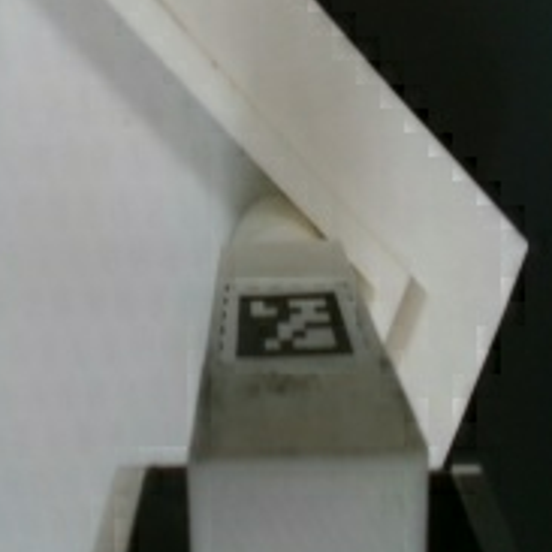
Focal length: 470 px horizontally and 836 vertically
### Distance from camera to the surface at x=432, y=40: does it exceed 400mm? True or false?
false

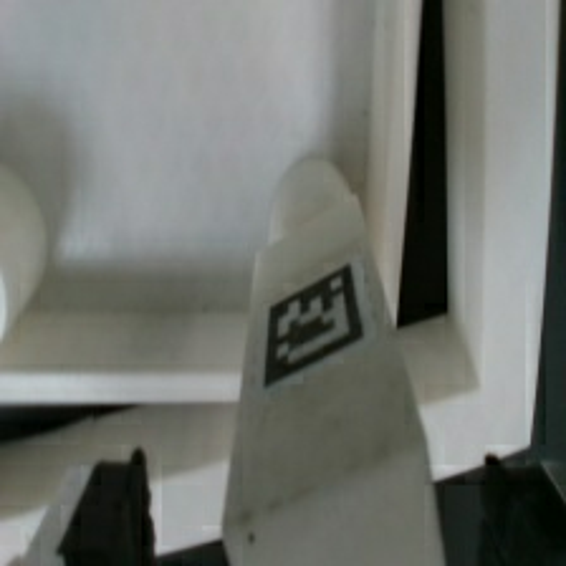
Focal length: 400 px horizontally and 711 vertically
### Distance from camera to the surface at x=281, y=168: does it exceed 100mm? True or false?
true

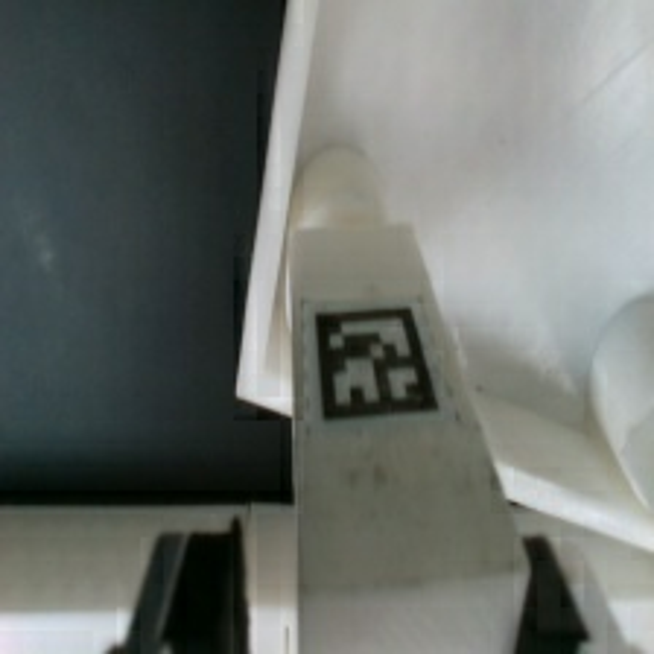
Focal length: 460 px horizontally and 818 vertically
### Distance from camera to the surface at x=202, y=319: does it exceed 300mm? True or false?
false

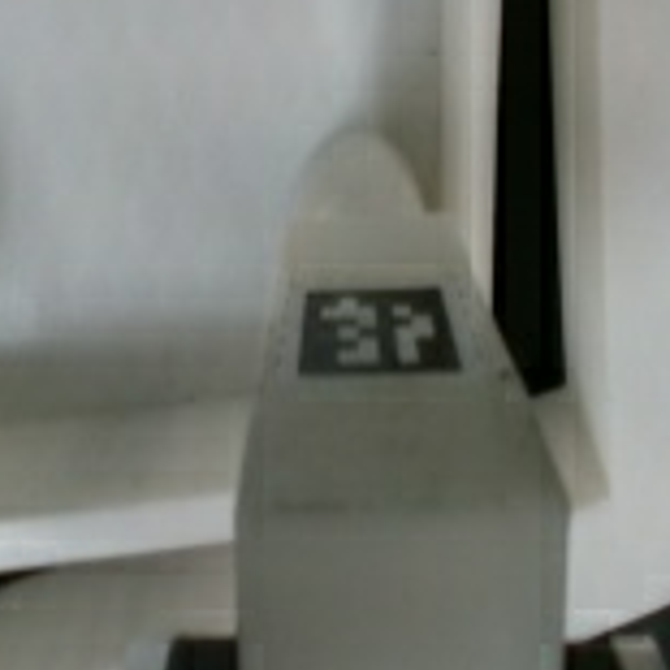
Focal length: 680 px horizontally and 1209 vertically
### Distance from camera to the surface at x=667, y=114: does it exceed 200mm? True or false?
false

